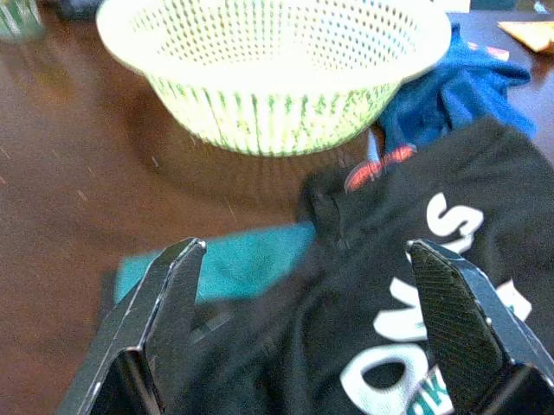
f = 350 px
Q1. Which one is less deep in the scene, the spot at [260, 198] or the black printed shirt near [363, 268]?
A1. The black printed shirt near [363, 268].

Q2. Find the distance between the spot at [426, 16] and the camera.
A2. 12.8 inches.

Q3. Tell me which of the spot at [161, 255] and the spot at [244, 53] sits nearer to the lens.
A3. The spot at [161, 255].

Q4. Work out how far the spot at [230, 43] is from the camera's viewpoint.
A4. 16.4 inches.

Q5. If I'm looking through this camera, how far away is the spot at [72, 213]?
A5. 10.2 inches.

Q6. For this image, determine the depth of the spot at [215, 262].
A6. 7.9 inches.

